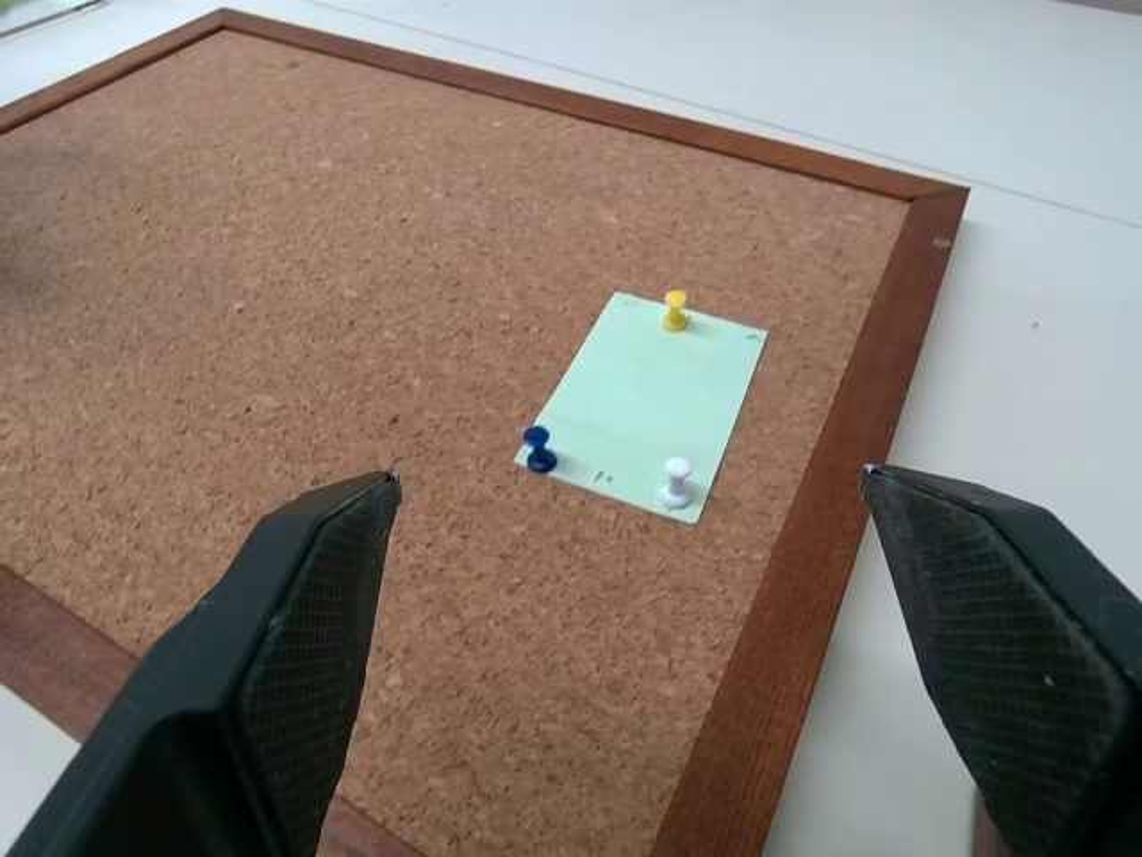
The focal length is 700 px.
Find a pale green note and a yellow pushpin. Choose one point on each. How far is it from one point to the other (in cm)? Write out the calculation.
Pale green note: pixel (655, 402), depth ~ 19.9 cm
Yellow pushpin: pixel (677, 313), depth ~ 21.3 cm
Difference across the image ~ 2.9 cm
Depth difference = 21.3 - 19.9 = 1.4 cm
Total distance = sqrt(difference across the image**2 + depth difference**2) = sqrt(2.9**2 + 1.4**2) = 3.2 cm
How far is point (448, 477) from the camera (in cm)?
18.3
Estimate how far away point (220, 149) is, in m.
0.29
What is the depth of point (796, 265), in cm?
23.8
